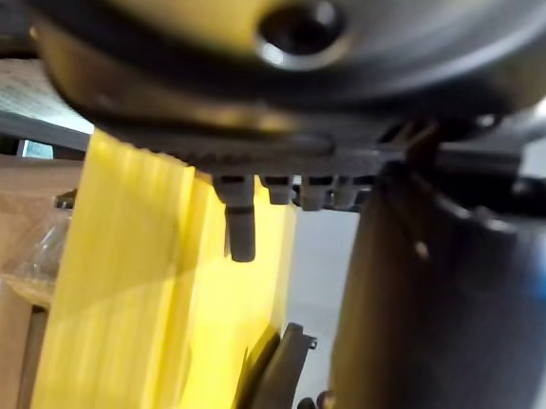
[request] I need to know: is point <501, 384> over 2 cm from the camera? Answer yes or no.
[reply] yes
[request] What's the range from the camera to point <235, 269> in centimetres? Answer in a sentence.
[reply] Point <235, 269> sits about 17.8 cm away.
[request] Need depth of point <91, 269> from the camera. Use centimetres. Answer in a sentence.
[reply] Its depth is about 11.5 cm.
